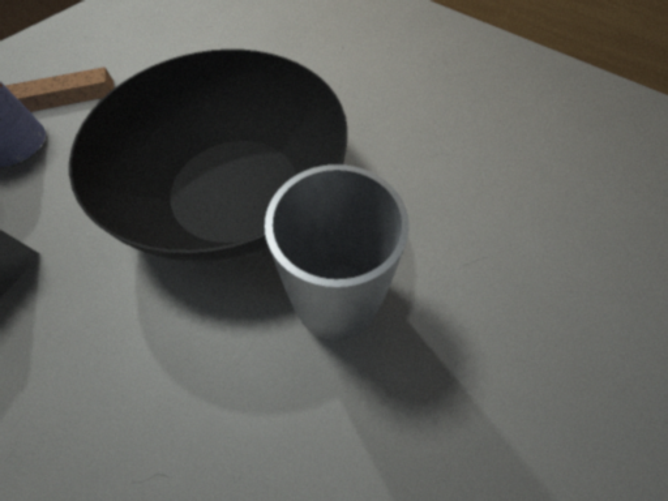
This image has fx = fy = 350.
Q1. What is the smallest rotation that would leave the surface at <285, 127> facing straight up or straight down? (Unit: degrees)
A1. 44

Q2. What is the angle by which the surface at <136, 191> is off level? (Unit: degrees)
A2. 47

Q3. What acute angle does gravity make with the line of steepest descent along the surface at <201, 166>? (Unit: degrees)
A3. 90

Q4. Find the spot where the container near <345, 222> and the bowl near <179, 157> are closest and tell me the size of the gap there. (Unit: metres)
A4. 0.004

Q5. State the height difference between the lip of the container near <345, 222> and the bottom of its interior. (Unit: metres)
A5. 0.125

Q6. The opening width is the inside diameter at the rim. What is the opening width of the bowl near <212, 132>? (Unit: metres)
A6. 0.224

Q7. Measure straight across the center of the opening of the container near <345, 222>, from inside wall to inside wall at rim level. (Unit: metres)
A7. 0.072

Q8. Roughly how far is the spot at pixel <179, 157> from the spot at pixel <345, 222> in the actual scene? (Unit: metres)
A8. 0.218

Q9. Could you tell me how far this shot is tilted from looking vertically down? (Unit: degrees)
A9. 28

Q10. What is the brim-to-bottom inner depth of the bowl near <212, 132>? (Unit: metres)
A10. 0.074

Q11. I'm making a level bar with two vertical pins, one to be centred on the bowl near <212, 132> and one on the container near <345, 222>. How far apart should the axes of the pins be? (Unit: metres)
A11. 0.158

